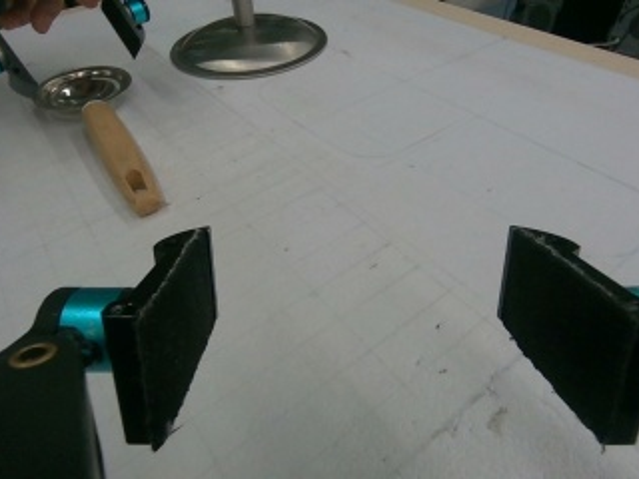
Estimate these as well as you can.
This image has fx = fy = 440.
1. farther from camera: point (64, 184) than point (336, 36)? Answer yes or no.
No.
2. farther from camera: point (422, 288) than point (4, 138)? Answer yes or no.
No.
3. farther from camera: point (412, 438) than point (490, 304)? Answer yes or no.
No.
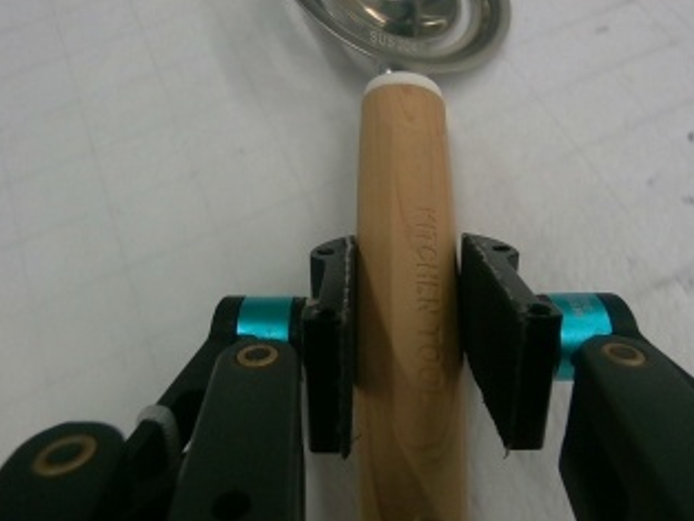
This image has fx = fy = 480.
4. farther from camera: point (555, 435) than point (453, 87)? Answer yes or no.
No.
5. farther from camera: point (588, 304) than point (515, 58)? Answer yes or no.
No.
